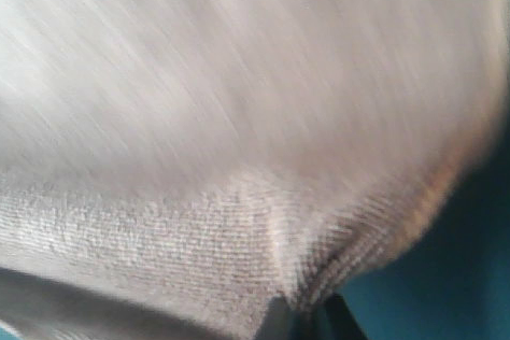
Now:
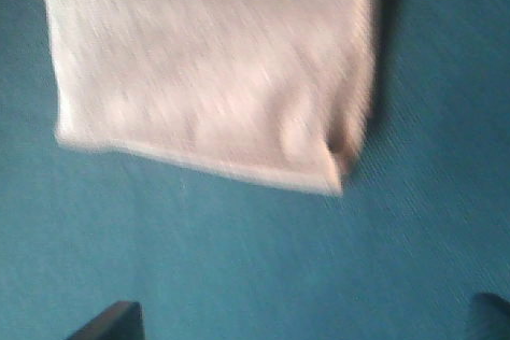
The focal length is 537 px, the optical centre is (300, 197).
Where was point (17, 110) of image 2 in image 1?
out of view
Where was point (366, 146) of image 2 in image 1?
out of view
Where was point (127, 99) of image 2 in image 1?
out of view
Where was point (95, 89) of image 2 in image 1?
out of view
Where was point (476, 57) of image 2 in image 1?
out of view
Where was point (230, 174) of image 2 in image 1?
out of view
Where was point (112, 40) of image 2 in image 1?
out of view
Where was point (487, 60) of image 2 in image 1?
out of view
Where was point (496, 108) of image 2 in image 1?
out of view
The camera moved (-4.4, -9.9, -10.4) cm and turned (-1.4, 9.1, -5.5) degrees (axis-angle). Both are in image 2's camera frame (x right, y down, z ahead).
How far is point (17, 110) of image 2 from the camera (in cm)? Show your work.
In image 1: out of view, so can't triangulate
Depth: about 31.2 cm
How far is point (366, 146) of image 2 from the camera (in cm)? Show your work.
In image 1: out of view, so can't triangulate
Depth: about 23.8 cm
